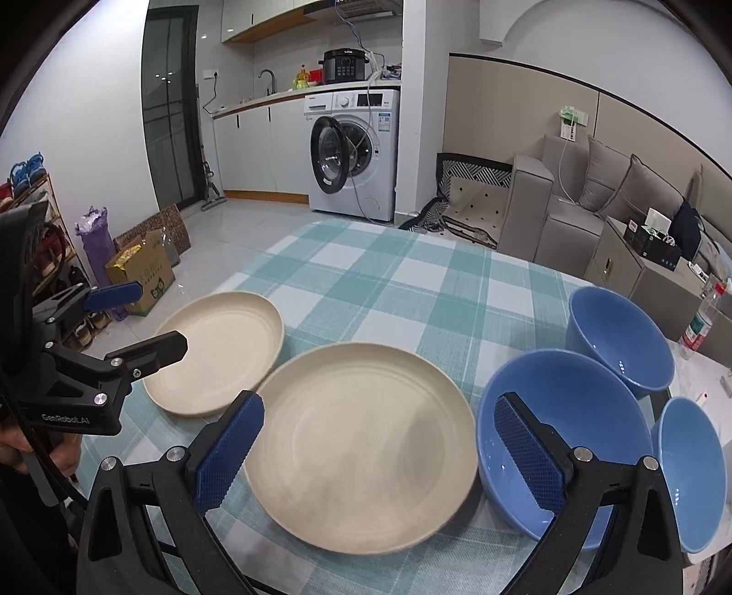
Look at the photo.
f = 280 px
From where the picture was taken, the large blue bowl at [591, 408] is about 8 inches away.
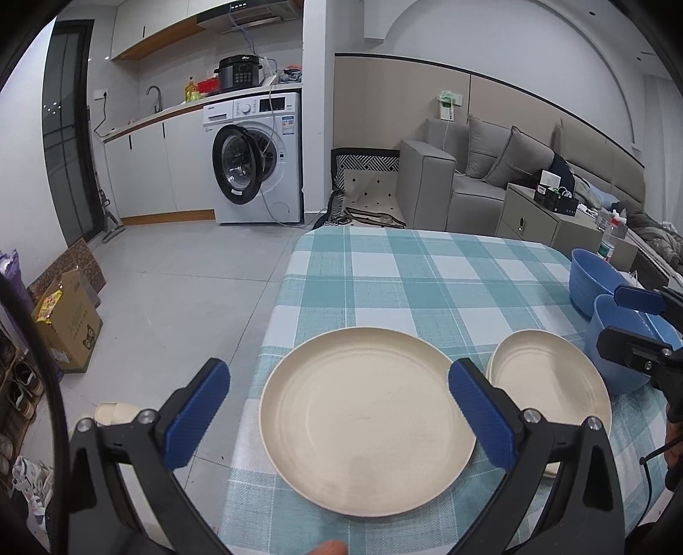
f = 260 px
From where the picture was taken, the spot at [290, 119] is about 49 inches away.
